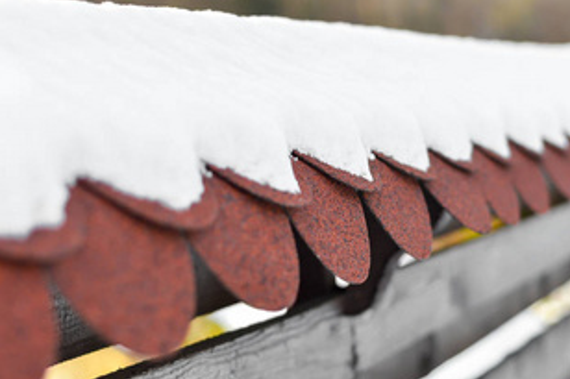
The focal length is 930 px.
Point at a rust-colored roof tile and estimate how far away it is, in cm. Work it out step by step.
Pixel: (130, 280)
Opposite edges: (74, 191), (174, 348)
Size in the image = √((174 - 74)² + (348 - 191)²) = 186 px
Physical size ≈ 15.0 cm
Distance = focal length × physical size / size in the image = 930 × 15.0 / 186 = 75.0 cm
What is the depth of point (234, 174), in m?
0.828
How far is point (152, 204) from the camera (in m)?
0.762
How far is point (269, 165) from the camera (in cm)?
85.2
